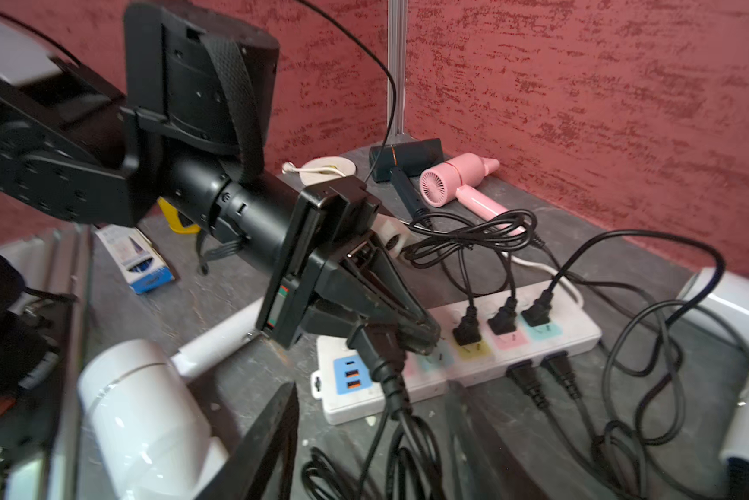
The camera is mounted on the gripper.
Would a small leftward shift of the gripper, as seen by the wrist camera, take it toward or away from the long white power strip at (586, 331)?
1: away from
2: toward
1
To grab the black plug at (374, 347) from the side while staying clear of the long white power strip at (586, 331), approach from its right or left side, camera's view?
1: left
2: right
1
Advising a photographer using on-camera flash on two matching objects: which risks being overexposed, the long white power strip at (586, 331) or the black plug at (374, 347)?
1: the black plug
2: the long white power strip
1
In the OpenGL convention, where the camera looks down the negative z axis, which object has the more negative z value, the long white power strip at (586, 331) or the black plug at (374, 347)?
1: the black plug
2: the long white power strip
2
